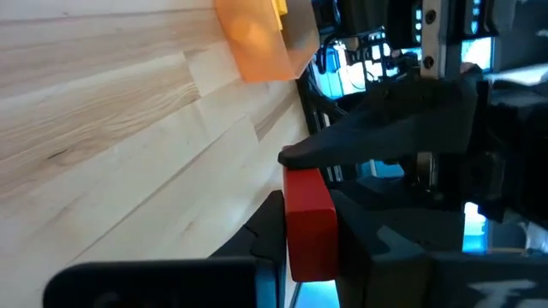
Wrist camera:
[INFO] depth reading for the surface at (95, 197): 16.8 cm
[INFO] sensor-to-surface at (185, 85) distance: 25.3 cm
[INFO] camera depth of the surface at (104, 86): 18.1 cm
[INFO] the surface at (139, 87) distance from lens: 20.6 cm
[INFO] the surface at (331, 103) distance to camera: 54.2 cm
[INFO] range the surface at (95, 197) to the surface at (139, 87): 8.6 cm
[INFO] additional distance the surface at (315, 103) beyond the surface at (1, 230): 42.2 cm
